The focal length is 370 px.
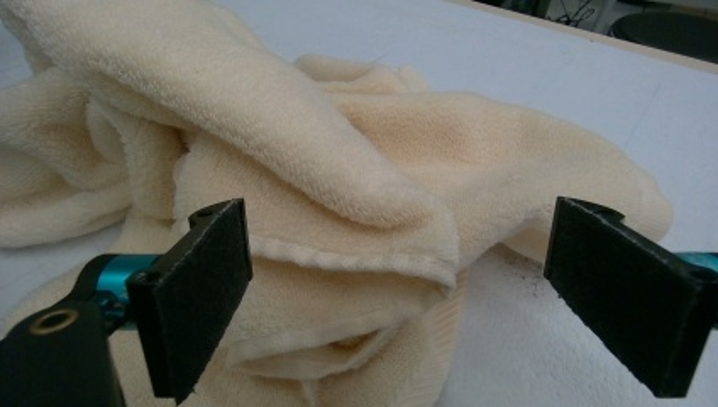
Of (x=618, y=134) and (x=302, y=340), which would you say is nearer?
(x=302, y=340)

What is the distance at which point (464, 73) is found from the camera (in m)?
0.312

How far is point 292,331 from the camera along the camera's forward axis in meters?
0.131

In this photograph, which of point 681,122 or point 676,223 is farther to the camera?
point 681,122

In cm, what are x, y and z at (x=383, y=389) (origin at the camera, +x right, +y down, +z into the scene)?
(1.0, 7.0, 13.9)

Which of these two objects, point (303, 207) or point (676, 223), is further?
point (676, 223)

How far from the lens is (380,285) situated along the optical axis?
0.429 ft

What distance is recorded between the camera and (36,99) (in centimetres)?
17.1

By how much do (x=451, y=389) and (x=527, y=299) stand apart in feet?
0.183

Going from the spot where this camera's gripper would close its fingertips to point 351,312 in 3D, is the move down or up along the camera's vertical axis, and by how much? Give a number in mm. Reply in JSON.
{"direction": "down", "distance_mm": 33}

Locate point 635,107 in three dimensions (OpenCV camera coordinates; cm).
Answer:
(20.9, -7.2, 27.5)

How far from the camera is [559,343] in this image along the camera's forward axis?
15.1cm

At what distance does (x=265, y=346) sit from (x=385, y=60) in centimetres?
27.2

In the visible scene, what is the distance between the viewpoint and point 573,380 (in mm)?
141

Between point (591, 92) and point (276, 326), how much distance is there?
298mm

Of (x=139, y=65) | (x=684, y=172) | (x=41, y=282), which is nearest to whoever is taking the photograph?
(x=139, y=65)

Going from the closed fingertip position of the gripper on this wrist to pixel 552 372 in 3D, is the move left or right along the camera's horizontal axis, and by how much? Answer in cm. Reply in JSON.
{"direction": "right", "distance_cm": 6.7}

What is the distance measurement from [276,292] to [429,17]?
36.8 centimetres

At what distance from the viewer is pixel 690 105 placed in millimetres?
276

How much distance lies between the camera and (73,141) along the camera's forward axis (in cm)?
18.4

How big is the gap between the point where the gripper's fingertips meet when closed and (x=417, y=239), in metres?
0.018

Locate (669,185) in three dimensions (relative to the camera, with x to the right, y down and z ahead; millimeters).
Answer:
(184, -10, 216)

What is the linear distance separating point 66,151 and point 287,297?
0.471ft

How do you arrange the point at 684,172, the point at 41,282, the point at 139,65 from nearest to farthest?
the point at 139,65
the point at 41,282
the point at 684,172

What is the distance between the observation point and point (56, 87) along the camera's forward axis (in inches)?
6.78

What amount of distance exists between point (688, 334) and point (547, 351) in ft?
0.321

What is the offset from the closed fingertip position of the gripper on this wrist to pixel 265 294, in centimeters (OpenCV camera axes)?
(-4.3, 2.7, 2.1)
